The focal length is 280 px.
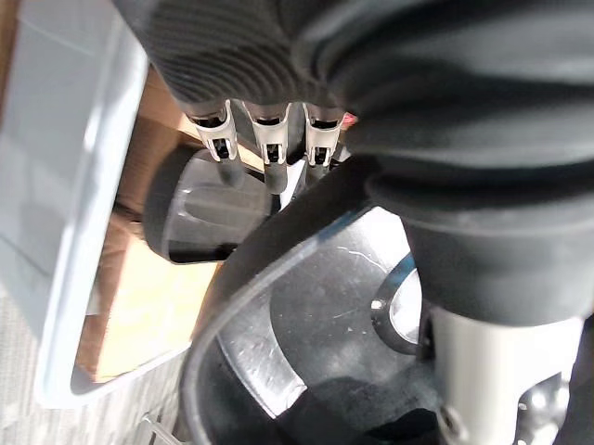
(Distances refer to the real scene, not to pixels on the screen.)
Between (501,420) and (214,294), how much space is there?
0.088 meters

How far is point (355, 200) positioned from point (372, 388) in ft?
0.498

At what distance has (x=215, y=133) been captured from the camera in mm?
131

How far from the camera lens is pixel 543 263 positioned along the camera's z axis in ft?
0.165

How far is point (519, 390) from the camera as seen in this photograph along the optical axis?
0.064 m

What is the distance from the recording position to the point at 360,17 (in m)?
0.046

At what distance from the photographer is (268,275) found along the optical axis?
85mm

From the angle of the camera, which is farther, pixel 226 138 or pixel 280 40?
pixel 226 138

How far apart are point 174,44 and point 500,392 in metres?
0.112

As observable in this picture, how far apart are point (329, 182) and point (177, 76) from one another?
0.052 meters

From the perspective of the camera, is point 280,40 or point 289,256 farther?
point 289,256

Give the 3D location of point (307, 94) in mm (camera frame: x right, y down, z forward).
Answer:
(1, -39, 79)

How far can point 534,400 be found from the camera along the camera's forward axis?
0.067 metres

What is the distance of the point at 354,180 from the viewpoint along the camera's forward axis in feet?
0.250

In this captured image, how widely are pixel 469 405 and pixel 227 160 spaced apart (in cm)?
14.5

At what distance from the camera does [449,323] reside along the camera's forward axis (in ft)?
0.218

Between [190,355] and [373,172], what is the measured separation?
8.7cm

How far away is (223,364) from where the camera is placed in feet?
0.486

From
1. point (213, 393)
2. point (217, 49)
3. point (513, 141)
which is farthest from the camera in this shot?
point (213, 393)

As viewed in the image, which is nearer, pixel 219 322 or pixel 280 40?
pixel 280 40

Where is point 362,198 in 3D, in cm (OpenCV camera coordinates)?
(1.5, -0.8, 7.1)

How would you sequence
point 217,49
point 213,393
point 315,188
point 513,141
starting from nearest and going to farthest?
1. point 513,141
2. point 217,49
3. point 315,188
4. point 213,393

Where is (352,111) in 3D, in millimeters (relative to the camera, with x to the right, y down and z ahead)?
(11, -28, 65)
